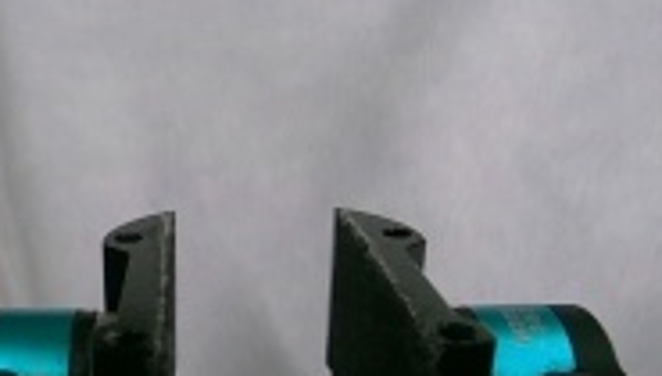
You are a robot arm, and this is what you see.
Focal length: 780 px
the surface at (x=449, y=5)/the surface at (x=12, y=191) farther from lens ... The surface at (x=449, y=5).
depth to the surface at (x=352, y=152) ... 7.4in.
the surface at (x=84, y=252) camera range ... 6.7in.
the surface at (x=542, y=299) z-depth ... 6.4in.
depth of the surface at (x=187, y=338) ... 6.2in.
